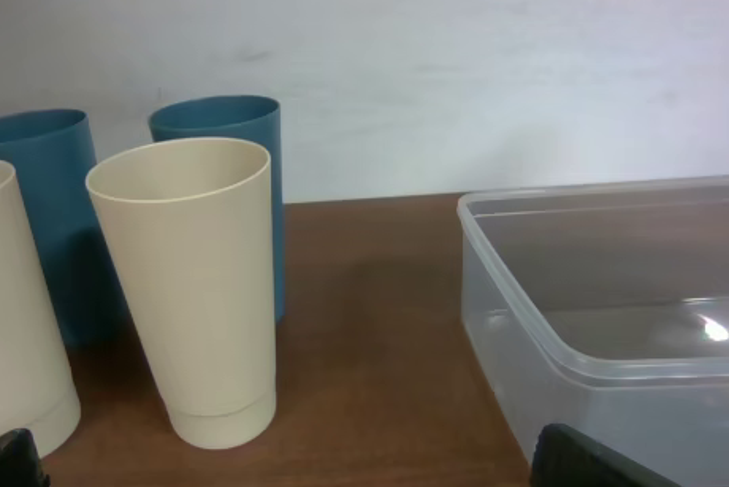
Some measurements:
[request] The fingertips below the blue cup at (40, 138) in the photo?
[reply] yes
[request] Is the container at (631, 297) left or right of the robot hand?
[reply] right
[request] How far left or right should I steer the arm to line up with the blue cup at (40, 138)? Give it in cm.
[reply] left by 16.0 centimetres
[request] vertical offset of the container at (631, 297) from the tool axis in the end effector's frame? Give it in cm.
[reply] down by 11.8 centimetres
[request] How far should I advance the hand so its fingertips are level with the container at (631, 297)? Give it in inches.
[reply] about 10.8 inches
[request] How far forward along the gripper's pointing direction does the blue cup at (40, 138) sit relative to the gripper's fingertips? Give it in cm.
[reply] about 25.7 centimetres
